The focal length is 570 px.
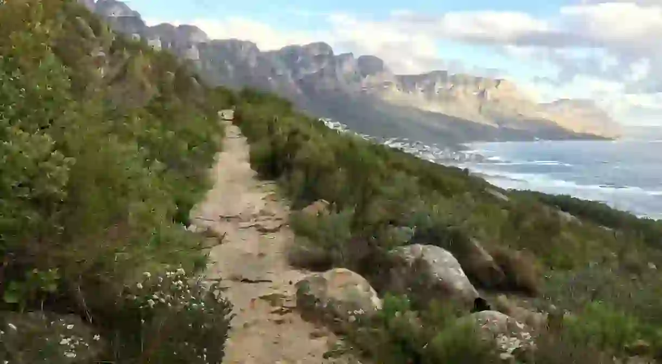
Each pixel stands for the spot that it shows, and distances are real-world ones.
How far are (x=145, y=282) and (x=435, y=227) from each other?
5.34 m

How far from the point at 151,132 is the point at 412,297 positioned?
22.0 ft

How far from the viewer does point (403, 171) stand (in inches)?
783

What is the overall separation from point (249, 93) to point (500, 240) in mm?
35652

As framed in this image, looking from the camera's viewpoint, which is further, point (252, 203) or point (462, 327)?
point (252, 203)

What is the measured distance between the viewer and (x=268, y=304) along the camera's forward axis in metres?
6.17

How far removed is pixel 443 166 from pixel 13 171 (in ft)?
144

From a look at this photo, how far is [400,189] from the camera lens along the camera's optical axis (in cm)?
1179

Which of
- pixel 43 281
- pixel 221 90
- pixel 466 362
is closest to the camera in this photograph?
pixel 43 281

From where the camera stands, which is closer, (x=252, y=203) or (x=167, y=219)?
(x=167, y=219)

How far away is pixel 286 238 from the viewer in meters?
8.77

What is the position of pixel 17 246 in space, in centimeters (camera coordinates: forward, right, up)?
(354, -196, -40)

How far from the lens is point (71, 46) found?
720 cm

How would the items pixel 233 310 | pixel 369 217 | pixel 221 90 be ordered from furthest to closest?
pixel 221 90
pixel 369 217
pixel 233 310

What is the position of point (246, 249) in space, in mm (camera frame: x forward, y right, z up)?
(8195, -1222, -982)

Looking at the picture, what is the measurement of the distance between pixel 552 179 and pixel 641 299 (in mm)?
66438

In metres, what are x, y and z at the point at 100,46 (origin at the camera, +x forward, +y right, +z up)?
(13.73, -5.60, 3.28)

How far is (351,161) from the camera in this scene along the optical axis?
1462 centimetres

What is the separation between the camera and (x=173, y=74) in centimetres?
2325

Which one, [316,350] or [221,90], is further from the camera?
[221,90]

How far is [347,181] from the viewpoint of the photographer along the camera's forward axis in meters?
12.1

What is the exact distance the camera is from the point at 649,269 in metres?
13.6

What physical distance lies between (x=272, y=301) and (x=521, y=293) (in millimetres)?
4084
